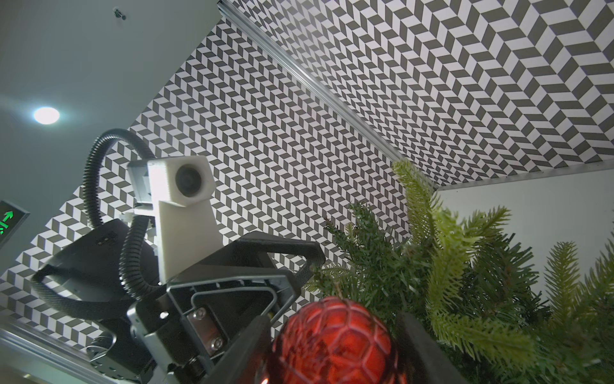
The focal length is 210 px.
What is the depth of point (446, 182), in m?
0.757
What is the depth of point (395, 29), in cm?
42.8
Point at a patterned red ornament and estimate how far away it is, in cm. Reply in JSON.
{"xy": [331, 340], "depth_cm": 6.9}
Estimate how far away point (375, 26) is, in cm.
44.7
